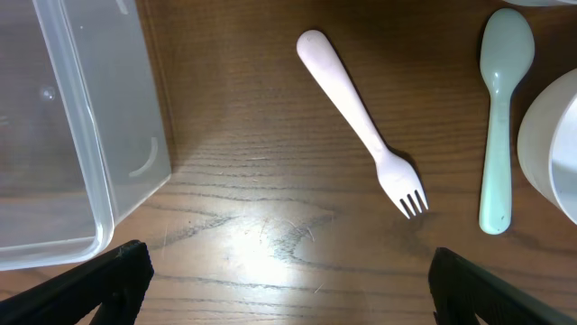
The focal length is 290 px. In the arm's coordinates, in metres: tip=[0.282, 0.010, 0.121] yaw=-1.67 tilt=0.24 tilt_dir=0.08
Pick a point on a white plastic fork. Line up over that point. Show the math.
White plastic fork: at (399, 181)
Spot straight below the gripper: (294, 172)
Error right in the image ~ 0.078 m
Error up in the image ~ -0.002 m
Image right, in the arm's axes = (cos(yaw), sin(yaw)) = (cos(-1.67), sin(-1.67)) = (-0.099, -0.995)
Image up, in the arm's axes = (-sin(yaw), cos(yaw)) = (0.995, -0.099)
Move = error right * image right + error up * image up = 0.078 * (-0.099, -0.995) + (-0.002) * (0.995, -0.099) = (-0.010, -0.077) m
New position = tip + move = (0.282, 0.010) + (-0.010, -0.077) = (0.272, -0.067) m
Length of the move = sqrt((-0.010)**2 + (-0.077)**2) = 0.078 m
Already lined up (within 0.02 m)? 0.078 >= 0.02, so no
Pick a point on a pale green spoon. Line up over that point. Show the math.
Pale green spoon: at (508, 48)
Spot straight below the gripper: (294, 172)
Error right in the image ~ 0.139 m
Error up in the image ~ 0.089 m
Image right, in the arm's axes = (cos(yaw), sin(yaw)) = (cos(-1.67), sin(-1.67)) = (-0.099, -0.995)
Image up, in the arm's axes = (-sin(yaw), cos(yaw)) = (0.995, -0.099)
Move = error right * image right + error up * image up = 0.139 * (-0.099, -0.995) + 0.089 * (0.995, -0.099) = (0.075, -0.147) m
New position = tip + move = (0.282, 0.010) + (0.075, -0.147) = (0.357, -0.137) m
Length of the move = sqrt(0.075**2 + (-0.147)**2) = 0.165 m
Already lined up (within 0.02 m)? 0.165 >= 0.02, so no
